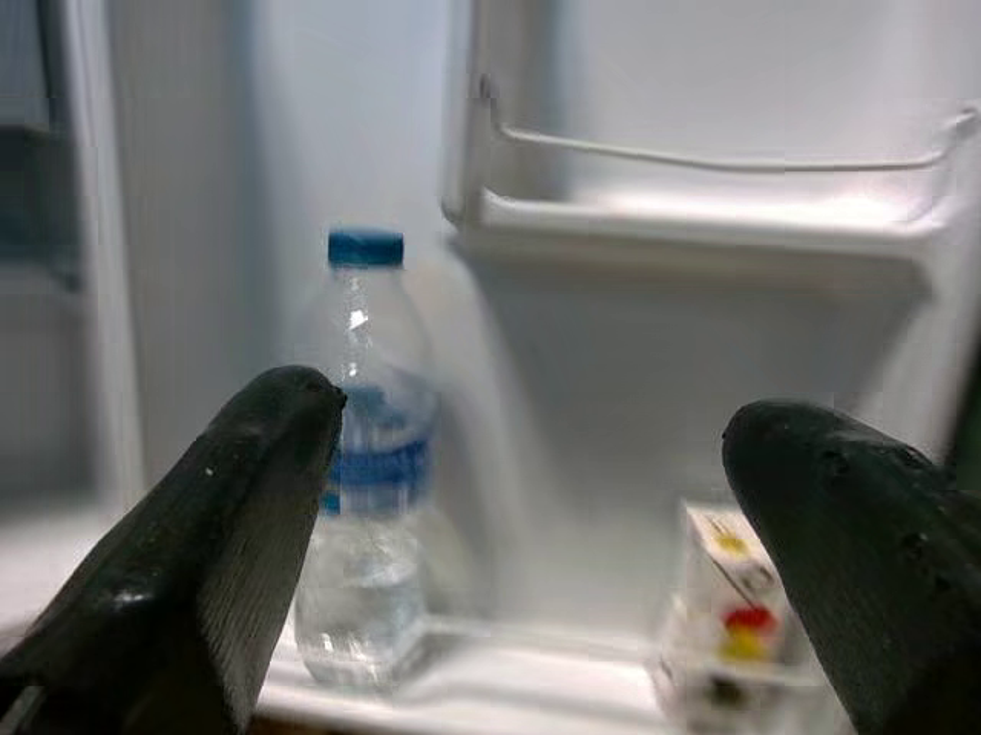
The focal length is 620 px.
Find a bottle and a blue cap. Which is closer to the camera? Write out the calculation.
Bottle: pixel (359, 590), depth ~ 29.3 cm
Blue cap: pixel (353, 245), depth ~ 26.3 cm
Comparison: 26.3 < 29.3
Answer: blue cap
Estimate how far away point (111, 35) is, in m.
0.282
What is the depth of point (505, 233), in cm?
26.5
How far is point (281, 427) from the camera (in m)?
0.077
